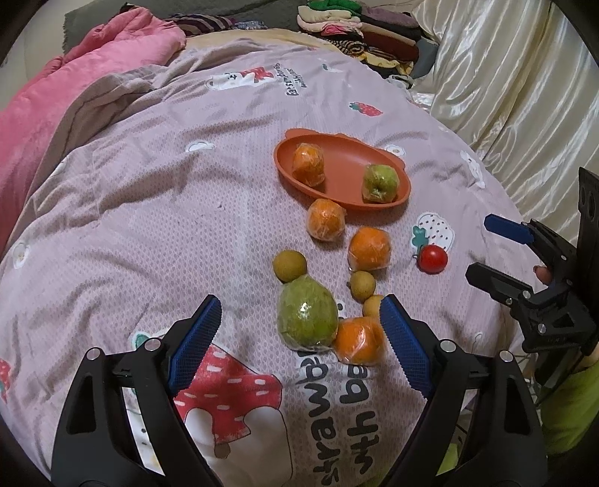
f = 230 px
straight-line distance the surface at (x=432, y=341) to the surface at (x=216, y=64) (meters) = 0.668
straight-line distance the surface at (x=387, y=401) to the surface at (x=450, y=122) (meters) = 1.550
straight-line distance the surface at (x=371, y=166) to the surface at (x=445, y=93) (meters) = 1.408
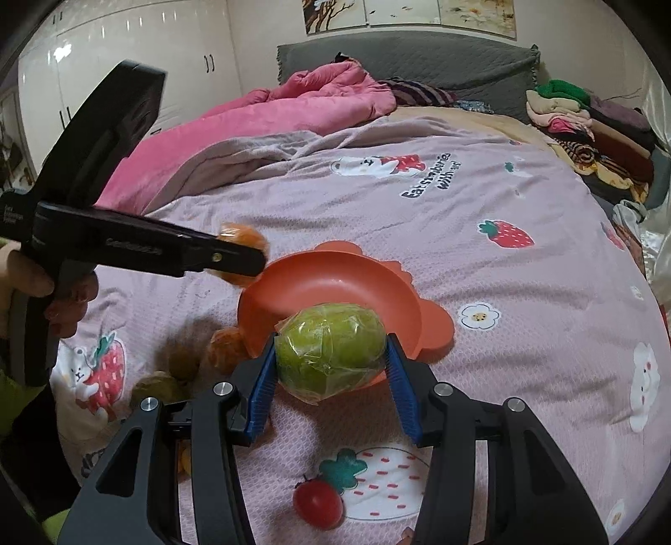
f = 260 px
straight-line distance the surface at (x=228, y=263) to the surface at (x=343, y=324) (meters) = 0.084
straight-line distance the surface at (x=250, y=177) to the surface at (x=522, y=145) (meters) = 0.768
straight-line distance the surface at (x=273, y=343) to the surface at (x=394, y=445) (meters) = 0.097
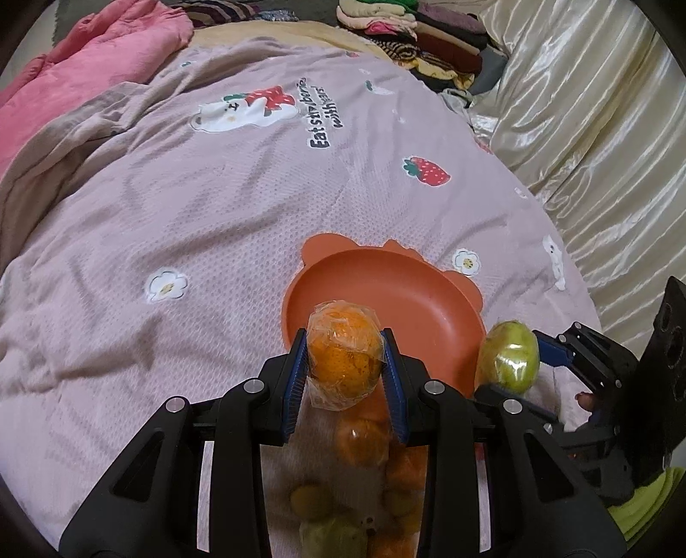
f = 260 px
straight-line distance the surface at (x=244, y=205) to the surface at (x=418, y=463) (meters) = 0.229
straight-line distance the surface at (x=365, y=332) to the surface at (x=508, y=86) (meters) = 1.727
straight-line distance the surface at (x=177, y=240) to the surface at (x=555, y=304) (meters) = 0.443
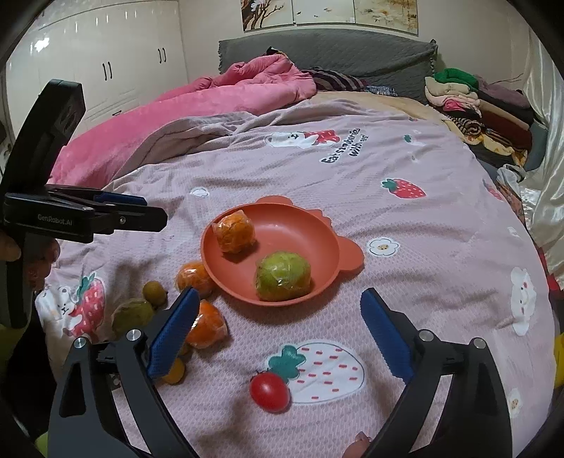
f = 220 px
straight-line distance the surface at (x=192, y=354) to the surface at (x=320, y=68) (meters) = 2.042
straight-line distance the surface at (x=367, y=229) to the surface at (x=249, y=264) (meters) = 0.137
straight-line distance the surface at (x=360, y=77) to the surface at (x=406, y=308) (meters) = 1.936
